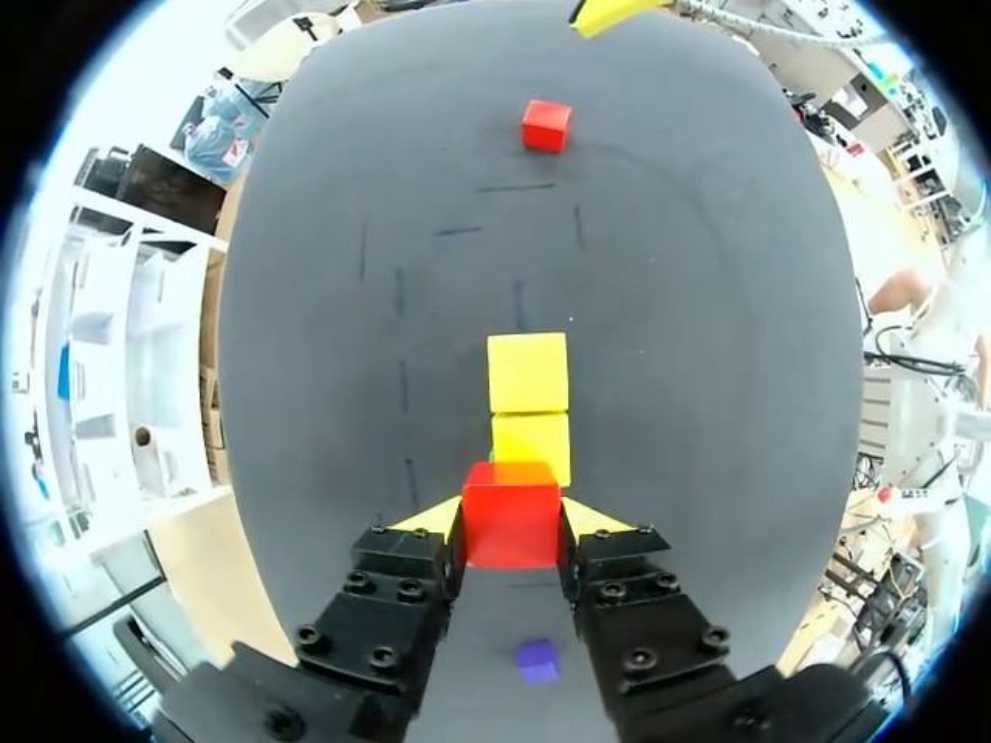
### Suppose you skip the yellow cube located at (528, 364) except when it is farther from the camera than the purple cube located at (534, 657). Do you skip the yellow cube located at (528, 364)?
Yes

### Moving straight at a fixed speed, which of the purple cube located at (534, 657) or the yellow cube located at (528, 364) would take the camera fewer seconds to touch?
The yellow cube

